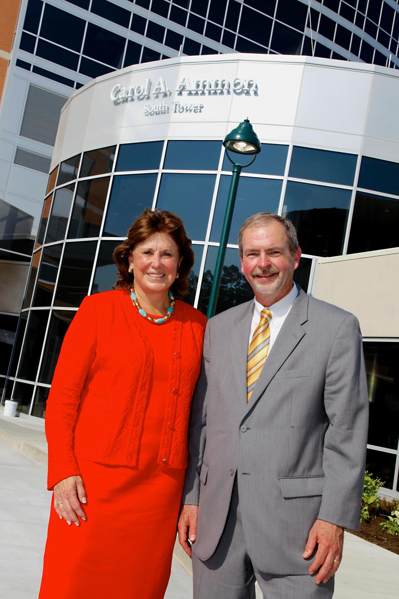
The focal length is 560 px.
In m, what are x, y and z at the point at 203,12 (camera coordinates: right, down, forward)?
(0.19, -13.65, 26.91)

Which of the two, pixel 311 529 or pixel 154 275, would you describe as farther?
pixel 154 275

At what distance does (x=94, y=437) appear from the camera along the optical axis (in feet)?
8.76

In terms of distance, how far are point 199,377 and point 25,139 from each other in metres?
25.7

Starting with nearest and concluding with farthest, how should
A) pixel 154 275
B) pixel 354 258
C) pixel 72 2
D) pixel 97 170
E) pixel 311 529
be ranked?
pixel 311 529 < pixel 154 275 < pixel 354 258 < pixel 97 170 < pixel 72 2

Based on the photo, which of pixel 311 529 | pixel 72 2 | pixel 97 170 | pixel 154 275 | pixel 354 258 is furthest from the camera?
pixel 72 2

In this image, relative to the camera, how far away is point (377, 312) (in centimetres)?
1005

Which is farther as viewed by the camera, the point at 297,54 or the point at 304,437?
the point at 297,54

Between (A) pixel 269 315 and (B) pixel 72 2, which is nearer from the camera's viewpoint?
(A) pixel 269 315

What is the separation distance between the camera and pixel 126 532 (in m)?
2.70

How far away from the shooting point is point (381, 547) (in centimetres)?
652

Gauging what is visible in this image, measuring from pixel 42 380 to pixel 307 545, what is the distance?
44.4 ft

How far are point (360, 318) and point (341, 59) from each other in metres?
23.9

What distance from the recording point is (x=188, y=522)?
281 cm

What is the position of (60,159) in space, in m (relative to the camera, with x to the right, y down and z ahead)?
(-4.05, -4.06, 16.41)

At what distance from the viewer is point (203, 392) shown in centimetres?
289

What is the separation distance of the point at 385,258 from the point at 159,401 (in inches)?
320

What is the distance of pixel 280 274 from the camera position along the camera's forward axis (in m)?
2.72

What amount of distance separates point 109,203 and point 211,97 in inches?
142

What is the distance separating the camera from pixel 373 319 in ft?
33.2

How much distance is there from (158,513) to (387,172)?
1135 centimetres

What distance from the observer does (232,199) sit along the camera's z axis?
7207 mm

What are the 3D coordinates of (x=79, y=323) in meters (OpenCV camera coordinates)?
(-0.59, 0.12, 2.78)
